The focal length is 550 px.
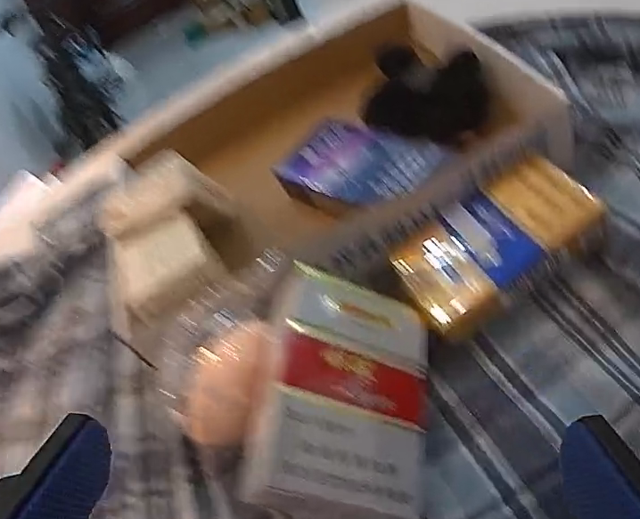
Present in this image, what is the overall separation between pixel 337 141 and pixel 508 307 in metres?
0.142

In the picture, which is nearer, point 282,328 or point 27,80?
point 282,328

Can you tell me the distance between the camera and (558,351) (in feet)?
0.649

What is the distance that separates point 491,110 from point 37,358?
32.0 centimetres

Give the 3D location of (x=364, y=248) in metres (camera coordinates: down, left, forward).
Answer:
(-0.005, -0.020, 0.246)

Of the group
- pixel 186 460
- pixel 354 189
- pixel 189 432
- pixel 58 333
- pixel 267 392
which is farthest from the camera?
pixel 58 333

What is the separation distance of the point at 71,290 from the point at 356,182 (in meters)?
0.219

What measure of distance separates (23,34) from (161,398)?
3468 mm

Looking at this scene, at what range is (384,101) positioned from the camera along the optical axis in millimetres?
293

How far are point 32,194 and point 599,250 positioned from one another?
1.372 m

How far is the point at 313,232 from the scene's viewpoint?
29.6cm

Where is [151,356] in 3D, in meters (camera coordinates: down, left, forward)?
(0.046, 0.081, 0.251)

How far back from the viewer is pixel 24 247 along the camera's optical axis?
1.453 feet

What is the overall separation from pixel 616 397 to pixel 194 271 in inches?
7.13

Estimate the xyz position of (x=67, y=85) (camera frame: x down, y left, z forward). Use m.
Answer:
(-0.771, 1.128, 2.171)

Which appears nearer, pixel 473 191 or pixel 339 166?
pixel 473 191

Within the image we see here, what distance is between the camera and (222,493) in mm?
210

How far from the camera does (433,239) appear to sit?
23.3 cm

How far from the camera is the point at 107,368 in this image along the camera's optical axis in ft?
0.952

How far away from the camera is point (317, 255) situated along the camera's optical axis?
0.239m

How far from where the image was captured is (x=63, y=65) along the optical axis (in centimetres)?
212.1

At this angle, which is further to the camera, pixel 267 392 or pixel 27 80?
pixel 27 80

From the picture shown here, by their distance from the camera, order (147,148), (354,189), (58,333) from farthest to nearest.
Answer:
(147,148), (58,333), (354,189)
